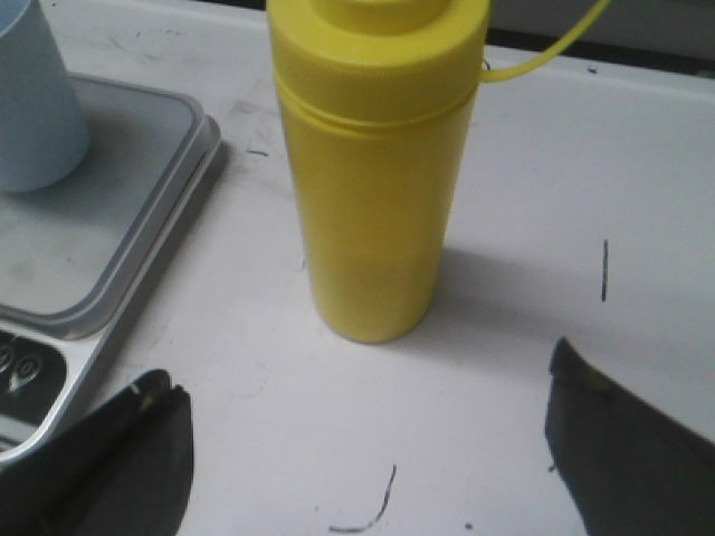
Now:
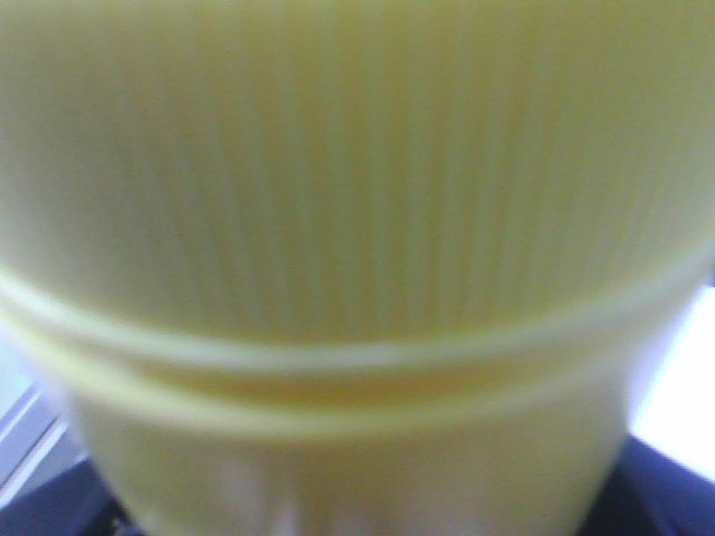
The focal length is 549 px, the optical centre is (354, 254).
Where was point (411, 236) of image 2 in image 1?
out of view
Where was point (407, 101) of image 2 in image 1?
out of view
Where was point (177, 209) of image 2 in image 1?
out of view
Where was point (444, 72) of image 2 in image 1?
out of view
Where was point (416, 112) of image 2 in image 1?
out of view
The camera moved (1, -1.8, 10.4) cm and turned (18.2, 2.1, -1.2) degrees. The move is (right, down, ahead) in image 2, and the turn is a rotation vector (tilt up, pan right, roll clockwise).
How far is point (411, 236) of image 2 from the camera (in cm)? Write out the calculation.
In image 1: out of view, so can't triangulate
Depth ≈ 6.4 cm
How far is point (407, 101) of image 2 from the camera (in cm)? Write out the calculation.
In image 1: out of view, so can't triangulate
Depth ≈ 6.1 cm
